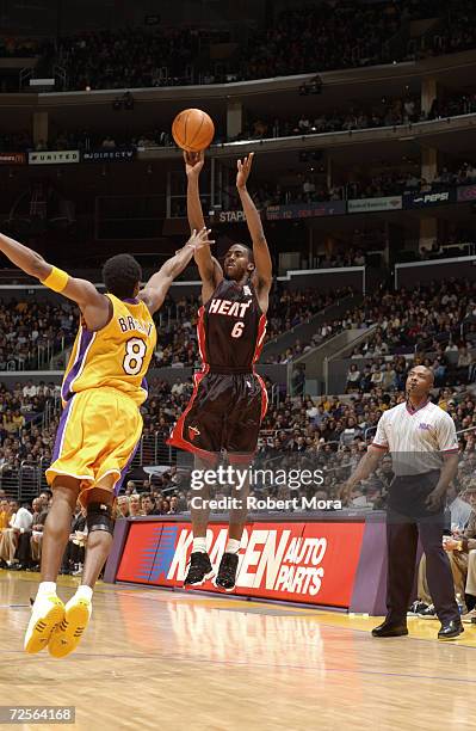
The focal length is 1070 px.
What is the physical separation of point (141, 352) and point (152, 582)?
10.00 m

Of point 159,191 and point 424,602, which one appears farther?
point 159,191

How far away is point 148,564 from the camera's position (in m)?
16.3

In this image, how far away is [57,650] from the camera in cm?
575

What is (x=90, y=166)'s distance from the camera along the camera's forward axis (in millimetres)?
42875

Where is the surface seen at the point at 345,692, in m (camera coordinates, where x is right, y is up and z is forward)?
(0.59, -1.79, 5.88)

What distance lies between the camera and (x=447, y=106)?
3688cm

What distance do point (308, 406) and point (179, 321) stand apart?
32.7 feet

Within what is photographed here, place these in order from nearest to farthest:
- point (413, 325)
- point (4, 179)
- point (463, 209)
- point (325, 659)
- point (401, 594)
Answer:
point (325, 659) → point (401, 594) → point (413, 325) → point (463, 209) → point (4, 179)

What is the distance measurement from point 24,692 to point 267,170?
38.0 m

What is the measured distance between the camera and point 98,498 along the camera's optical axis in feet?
20.8

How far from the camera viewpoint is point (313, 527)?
12609 millimetres

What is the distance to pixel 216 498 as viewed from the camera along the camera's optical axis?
11953 millimetres

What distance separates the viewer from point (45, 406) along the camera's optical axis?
31.8 meters

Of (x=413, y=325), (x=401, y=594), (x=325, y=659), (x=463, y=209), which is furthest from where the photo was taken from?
(x=463, y=209)

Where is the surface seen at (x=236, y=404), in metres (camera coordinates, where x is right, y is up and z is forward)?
(-0.01, -0.29, 8.08)

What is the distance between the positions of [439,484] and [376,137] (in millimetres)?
29945

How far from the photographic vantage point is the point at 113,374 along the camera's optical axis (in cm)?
649

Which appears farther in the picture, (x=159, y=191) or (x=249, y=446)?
(x=159, y=191)

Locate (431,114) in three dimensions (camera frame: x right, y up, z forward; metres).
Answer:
(6.67, 8.67, 37.00)

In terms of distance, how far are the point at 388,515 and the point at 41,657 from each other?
3701 mm

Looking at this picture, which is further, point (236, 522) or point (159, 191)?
point (159, 191)

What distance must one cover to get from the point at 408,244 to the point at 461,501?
3123 cm
